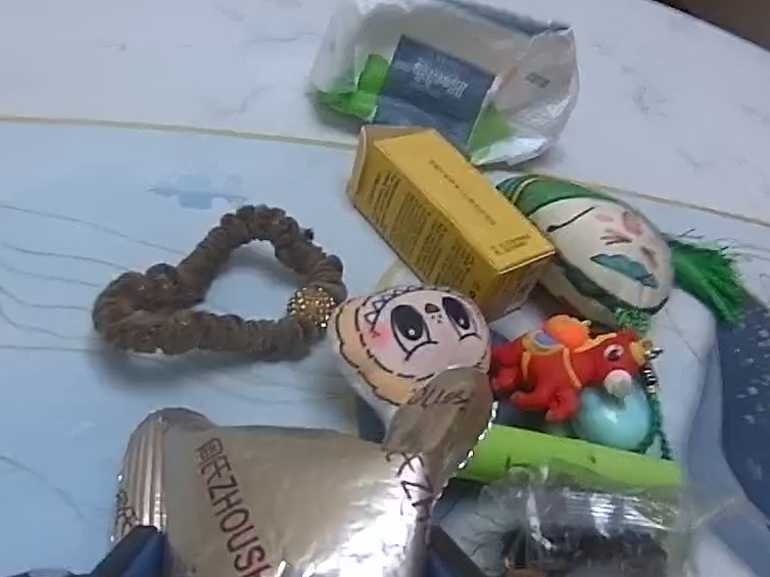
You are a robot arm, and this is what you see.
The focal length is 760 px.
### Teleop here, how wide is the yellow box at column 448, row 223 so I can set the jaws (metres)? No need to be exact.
It measures about 0.04 metres.

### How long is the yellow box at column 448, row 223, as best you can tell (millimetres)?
Roughly 82 millimetres.

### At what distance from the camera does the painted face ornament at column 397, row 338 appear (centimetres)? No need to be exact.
Roughly 21 centimetres.

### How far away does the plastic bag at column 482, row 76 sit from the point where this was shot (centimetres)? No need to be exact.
It's about 30 centimetres away.

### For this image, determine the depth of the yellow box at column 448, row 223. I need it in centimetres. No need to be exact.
It's about 25 centimetres away.

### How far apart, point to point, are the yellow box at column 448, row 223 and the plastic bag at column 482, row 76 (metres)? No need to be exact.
Around 0.09 metres.

